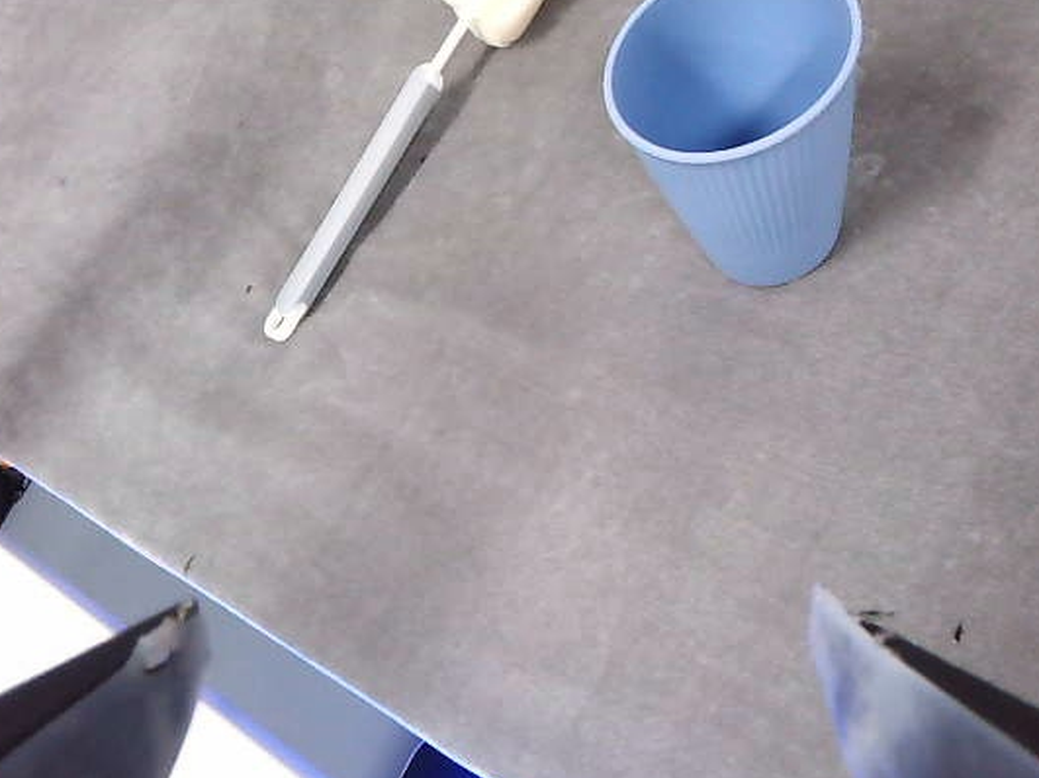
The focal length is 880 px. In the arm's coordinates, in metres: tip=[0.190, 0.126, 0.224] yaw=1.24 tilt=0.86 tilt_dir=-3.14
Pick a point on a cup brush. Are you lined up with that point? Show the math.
Cup brush: pixel (376, 174)
Going straight down, the gripper lands at: (727, 764)
Offset right in the image ≈ -0.158 m
Offset up in the image ≈ 0.302 m
Image right, in the arm's axes = (cos(yaw), sin(yaw)) = (cos(1.24), sin(1.24)) = (0.325, 0.946)
Image up, in the arm's axes = (-sin(yaw), cos(yaw)) = (-0.946, 0.325)
Move = offset right × image right + offset up × image up = -0.158 × (0.325, 0.946) + 0.302 × (-0.946, 0.325) = (-0.337, -0.051) m
New position = tip + move = (0.190, 0.126) + (-0.337, -0.051) = (-0.147, 0.075) m
Length of the move = √((-0.337)² + (-0.051)²) = 0.341 m
Lined up (within 0.02 m)? 0.341 ≥ 0.02, so no
